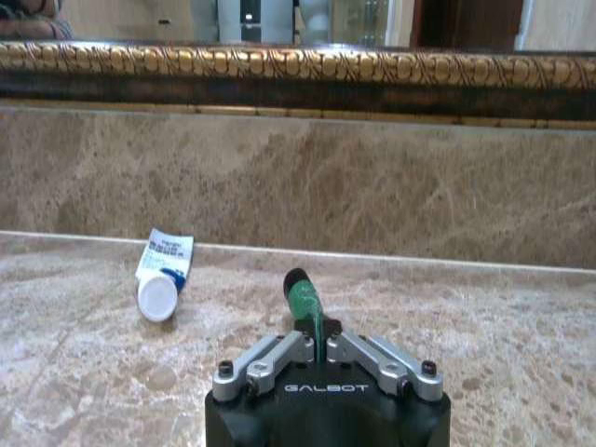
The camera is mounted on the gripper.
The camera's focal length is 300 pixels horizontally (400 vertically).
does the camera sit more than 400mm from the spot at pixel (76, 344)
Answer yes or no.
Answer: No.
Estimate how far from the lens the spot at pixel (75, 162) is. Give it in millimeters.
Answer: Roughly 374mm.
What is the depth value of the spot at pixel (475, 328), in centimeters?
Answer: Roughly 26.8cm.
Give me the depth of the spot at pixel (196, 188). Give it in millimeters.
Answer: Roughly 371mm.
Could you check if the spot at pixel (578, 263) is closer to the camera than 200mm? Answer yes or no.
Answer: No.
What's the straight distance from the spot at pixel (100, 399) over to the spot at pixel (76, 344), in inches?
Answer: Roughly 2.5in.
